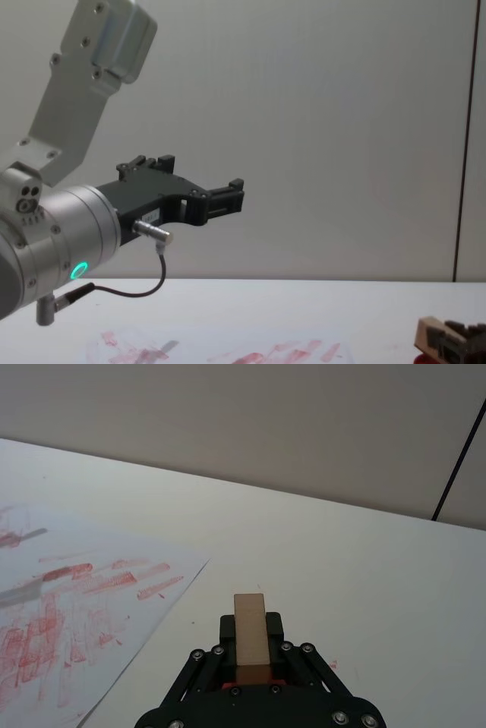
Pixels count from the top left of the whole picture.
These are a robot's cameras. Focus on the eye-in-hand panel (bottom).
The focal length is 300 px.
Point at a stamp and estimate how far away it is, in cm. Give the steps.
Location: (251, 646)
Edges: (234, 639), (268, 638)
Size in pixels = sqrt((268 - 234)^2 + (639 - 638)^2) = 34 px
Physical size ≈ 1.7 cm
Distance = focal length * physical size / size in pixels = 300 * 1.7 / 34 = 15.0 cm
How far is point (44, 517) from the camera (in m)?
0.350
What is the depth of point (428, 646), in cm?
21.7
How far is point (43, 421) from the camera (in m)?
0.493
